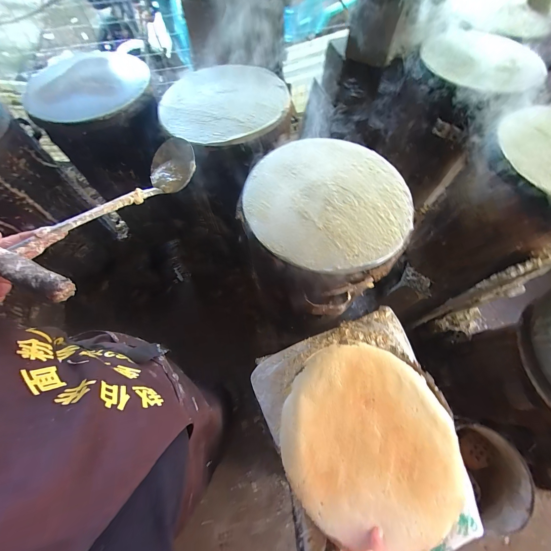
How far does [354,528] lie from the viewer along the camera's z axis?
44.4 cm

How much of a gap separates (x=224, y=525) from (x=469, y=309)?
1.35 metres

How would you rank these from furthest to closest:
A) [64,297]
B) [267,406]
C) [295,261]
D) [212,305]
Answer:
[212,305]
[267,406]
[295,261]
[64,297]

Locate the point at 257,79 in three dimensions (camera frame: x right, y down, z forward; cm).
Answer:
(-5.3, -58.6, 75.0)

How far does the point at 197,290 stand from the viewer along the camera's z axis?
1441mm

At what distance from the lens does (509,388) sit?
0.94 meters

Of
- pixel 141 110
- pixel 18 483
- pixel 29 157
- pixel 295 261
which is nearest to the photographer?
pixel 18 483

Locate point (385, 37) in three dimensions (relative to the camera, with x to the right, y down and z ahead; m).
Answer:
(0.418, -0.906, 0.953)

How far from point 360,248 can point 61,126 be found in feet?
2.95

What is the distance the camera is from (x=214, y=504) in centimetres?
102.2

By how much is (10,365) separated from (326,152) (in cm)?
65.3

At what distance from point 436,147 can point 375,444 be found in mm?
983

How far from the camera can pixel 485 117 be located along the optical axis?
0.61 metres

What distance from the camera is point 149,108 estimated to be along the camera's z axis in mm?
716

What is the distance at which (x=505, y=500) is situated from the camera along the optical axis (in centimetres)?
79.8

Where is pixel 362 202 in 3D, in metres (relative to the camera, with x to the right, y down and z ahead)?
(0.195, -0.163, 0.559)

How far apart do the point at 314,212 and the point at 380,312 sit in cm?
35.4

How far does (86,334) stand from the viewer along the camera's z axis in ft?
1.37

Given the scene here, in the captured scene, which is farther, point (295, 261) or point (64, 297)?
point (295, 261)

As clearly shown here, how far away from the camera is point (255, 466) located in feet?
3.50

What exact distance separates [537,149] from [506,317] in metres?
1.03

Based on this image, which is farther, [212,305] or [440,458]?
[212,305]

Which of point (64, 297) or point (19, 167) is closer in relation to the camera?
point (64, 297)
